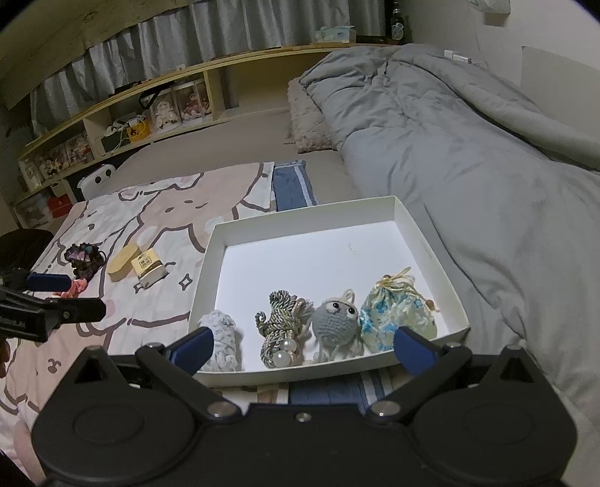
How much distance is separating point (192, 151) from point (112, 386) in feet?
3.468

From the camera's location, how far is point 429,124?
1.673 ft

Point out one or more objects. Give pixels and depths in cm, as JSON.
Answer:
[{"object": "dark scrunchie", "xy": [83, 257], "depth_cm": 45.5}, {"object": "grey crochet creature", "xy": [334, 322], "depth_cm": 29.6}, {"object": "white tray", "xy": [308, 214], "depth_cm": 46.8}, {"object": "grey duvet", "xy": [469, 142], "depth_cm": 41.3}, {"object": "yellow box", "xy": [150, 268], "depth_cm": 44.8}, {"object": "blue floral pouch", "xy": [398, 311], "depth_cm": 31.1}]

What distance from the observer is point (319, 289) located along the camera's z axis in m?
0.394

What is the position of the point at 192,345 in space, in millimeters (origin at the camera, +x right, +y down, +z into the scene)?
(-46, 35, 103)

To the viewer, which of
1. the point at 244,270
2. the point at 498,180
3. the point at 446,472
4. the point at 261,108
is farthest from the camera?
the point at 261,108

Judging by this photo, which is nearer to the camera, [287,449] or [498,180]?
[287,449]

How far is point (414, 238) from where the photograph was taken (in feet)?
1.322

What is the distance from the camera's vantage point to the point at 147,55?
1020mm

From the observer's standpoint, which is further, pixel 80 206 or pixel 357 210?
pixel 80 206

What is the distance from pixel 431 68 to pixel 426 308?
739 mm

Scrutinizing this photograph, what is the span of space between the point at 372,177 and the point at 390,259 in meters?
0.200

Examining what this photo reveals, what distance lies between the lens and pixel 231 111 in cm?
121.7

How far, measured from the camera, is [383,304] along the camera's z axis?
0.336 m

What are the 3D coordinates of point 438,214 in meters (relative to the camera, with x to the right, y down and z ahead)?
(0.188, -0.067, 0.367)

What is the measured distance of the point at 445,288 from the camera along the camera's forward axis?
317mm

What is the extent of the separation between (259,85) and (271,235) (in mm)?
1174

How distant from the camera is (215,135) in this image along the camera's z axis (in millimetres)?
1021
